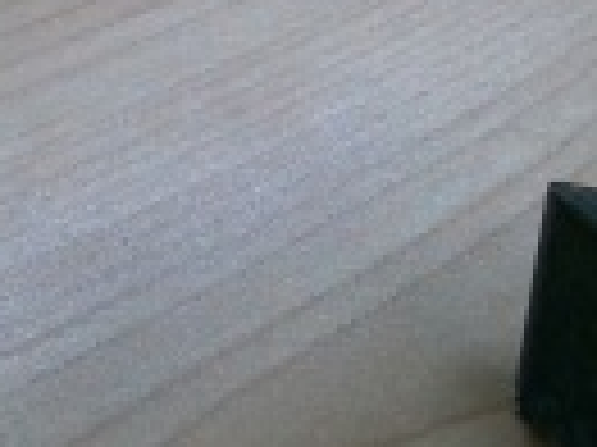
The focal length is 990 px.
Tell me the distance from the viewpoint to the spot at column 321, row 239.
0.121 m.
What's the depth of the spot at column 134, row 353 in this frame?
0.110 m.
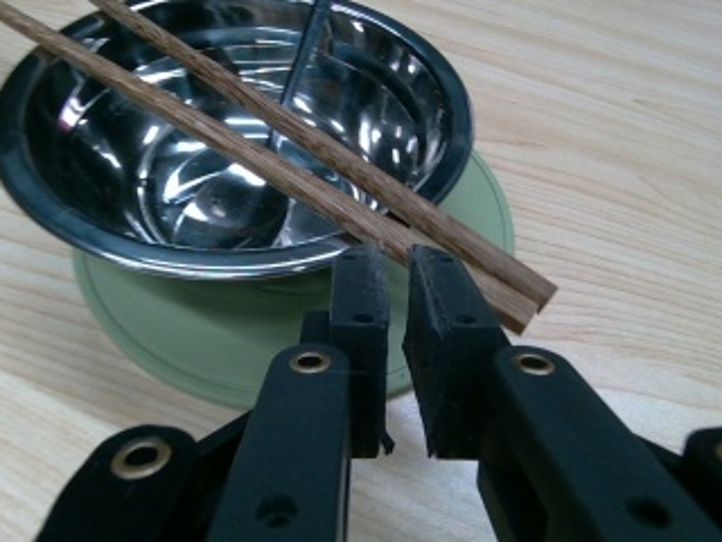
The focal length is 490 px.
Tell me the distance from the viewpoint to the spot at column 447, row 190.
0.112 m.
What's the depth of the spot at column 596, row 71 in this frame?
0.267 m.
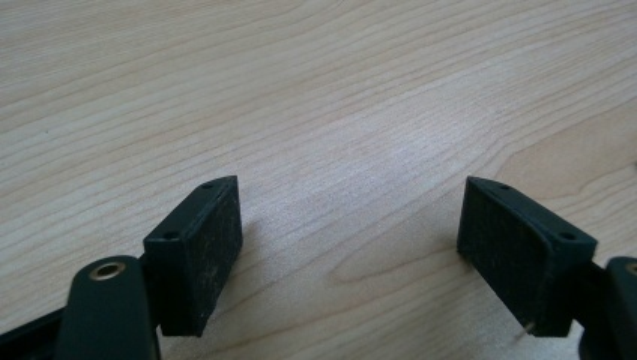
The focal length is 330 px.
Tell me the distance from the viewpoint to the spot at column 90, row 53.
0.152 m.
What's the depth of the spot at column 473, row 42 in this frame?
0.155 m.
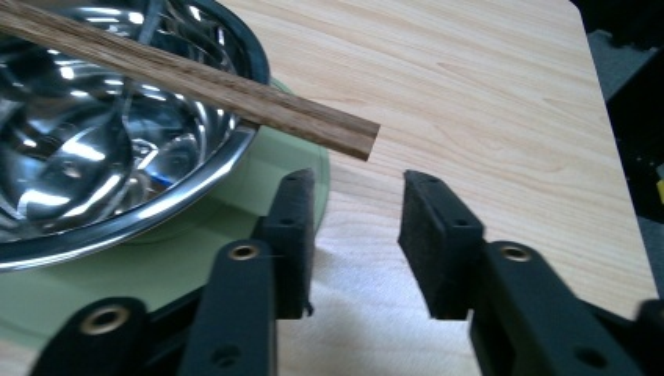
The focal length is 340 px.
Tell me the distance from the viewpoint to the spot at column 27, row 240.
0.081 m.
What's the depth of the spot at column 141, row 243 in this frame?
0.131 m.
